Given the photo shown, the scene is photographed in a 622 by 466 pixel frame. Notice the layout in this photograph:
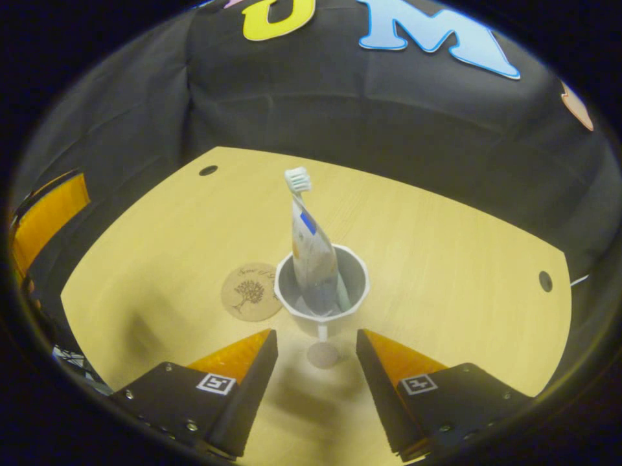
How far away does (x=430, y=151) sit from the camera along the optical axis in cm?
39.7

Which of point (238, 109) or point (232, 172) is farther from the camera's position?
point (238, 109)

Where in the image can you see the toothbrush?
[297,181]

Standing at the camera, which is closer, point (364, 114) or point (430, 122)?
point (430, 122)

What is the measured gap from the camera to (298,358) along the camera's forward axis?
0.185 metres

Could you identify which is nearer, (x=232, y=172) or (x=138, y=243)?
(x=138, y=243)

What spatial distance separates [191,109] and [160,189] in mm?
632

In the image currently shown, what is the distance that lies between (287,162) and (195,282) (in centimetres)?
35.9

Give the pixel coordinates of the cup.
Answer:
[324,320]

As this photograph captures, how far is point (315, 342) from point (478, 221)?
15.32 inches

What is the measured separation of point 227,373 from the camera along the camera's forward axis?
0.078 metres

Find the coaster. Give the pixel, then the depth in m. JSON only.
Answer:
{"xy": [249, 292], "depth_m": 0.235}

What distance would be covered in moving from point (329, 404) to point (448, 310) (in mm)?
192

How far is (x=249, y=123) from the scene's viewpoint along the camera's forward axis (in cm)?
67.4

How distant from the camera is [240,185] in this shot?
40.4 cm

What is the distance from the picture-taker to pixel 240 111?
0.666 m

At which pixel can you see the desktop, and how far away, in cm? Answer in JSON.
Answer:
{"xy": [456, 259], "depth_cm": 27.0}

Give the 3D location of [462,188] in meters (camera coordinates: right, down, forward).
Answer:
(0.347, -0.127, 0.396)

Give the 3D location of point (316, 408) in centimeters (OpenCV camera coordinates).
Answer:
(0.5, 19.5, 14.1)

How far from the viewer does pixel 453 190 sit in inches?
16.25

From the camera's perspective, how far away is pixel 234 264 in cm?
26.8
